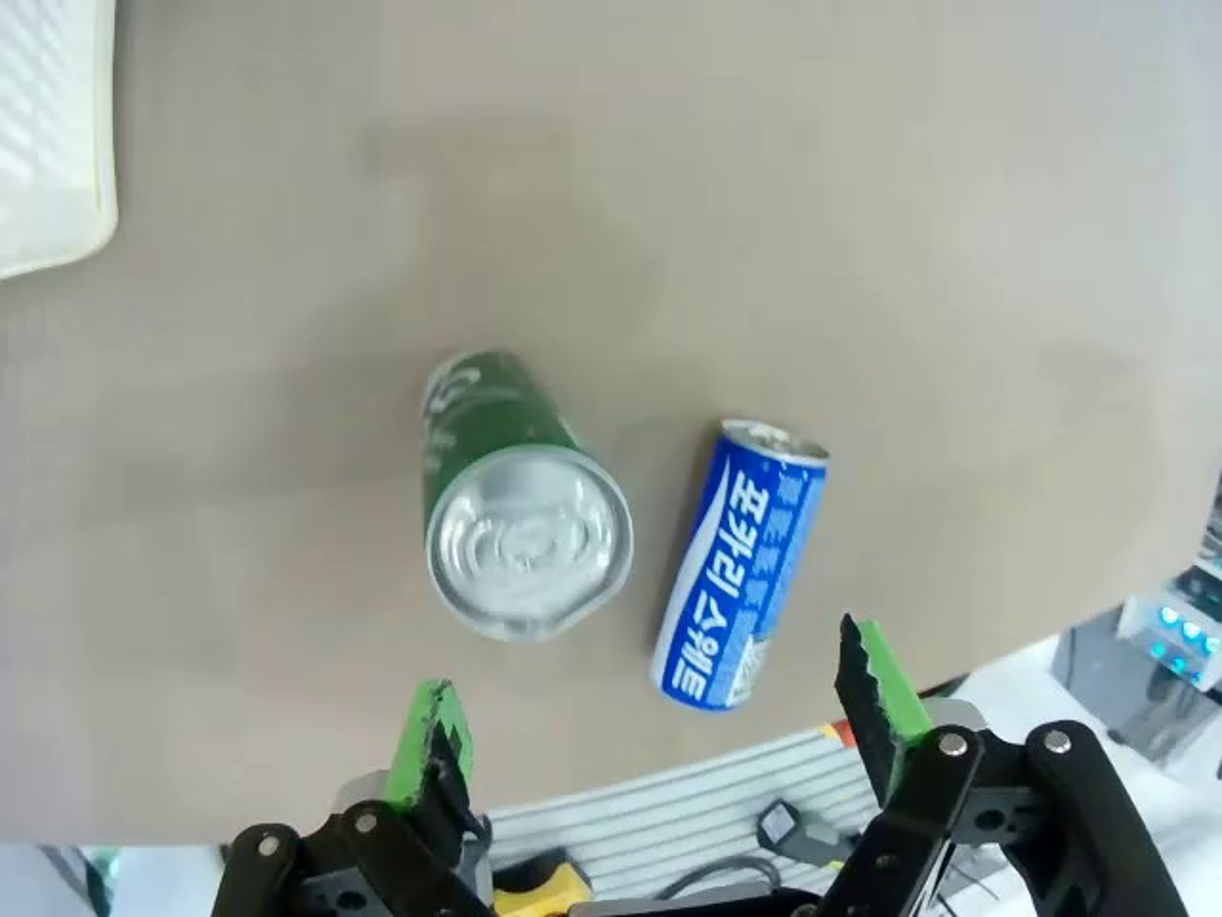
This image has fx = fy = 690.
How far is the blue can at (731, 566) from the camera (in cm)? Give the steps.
Physical size ≈ 5.1 cm
Endpoints: (685, 553), (791, 584)
Size in pixels = √((791 - 685)² + (584 - 553)²) = 110 px
Distance from the camera = focal length · physical size / size in pixels = 690 · 5.1 / 110 = 32.0 cm
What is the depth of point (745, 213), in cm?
28.9
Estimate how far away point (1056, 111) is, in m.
0.310
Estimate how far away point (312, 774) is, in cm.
33.6
